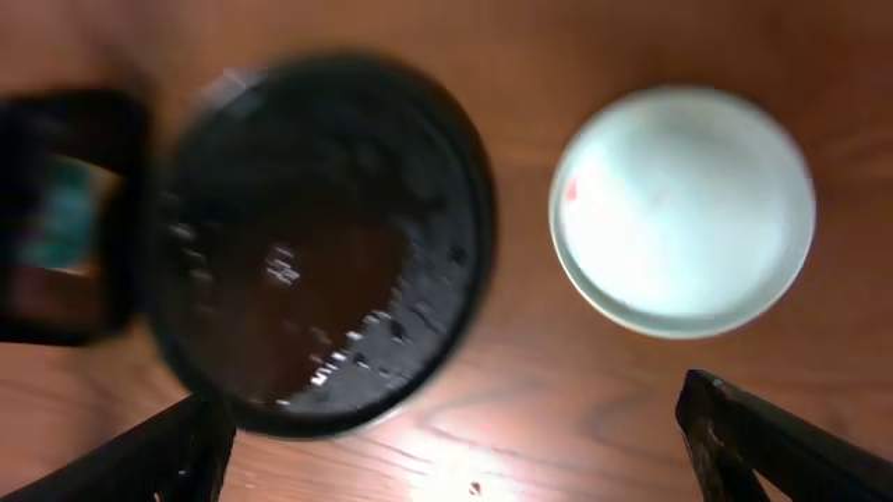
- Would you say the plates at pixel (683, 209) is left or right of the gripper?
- Right.
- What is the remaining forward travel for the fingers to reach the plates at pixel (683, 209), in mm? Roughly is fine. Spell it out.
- Two hundred seventy-one millimetres.
